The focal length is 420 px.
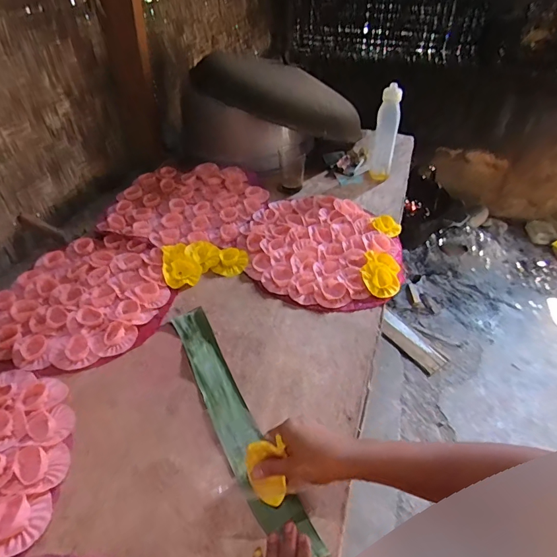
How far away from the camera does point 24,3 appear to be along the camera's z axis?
840 mm

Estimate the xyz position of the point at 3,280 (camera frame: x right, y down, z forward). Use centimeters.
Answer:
(-61.1, 0.4, 92.5)

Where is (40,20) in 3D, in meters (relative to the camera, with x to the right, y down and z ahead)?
(-0.507, -0.551, 0.887)

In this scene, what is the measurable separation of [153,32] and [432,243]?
170.0cm

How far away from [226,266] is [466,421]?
1.289 metres

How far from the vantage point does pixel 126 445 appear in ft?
1.822

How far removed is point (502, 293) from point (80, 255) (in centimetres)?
197.3

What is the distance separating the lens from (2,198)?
2.969 feet

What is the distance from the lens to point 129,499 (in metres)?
0.505

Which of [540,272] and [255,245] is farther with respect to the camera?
[540,272]

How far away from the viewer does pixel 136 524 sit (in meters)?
0.484

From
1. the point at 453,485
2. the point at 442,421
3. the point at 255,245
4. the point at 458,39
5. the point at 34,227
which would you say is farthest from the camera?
the point at 458,39

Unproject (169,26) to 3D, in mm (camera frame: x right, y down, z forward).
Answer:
(-335, -780, 1285)

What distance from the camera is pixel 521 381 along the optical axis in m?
1.738

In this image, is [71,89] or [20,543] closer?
[20,543]

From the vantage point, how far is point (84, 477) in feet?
1.717

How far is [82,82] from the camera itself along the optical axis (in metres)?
1.037

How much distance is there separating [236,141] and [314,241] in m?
0.371

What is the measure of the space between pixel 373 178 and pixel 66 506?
0.923 metres

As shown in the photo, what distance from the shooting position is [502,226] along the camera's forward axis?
7.982 feet

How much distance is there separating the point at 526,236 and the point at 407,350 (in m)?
1.189

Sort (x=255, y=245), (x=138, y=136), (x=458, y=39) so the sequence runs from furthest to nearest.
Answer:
(x=458, y=39)
(x=138, y=136)
(x=255, y=245)

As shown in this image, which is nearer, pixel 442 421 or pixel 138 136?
pixel 138 136
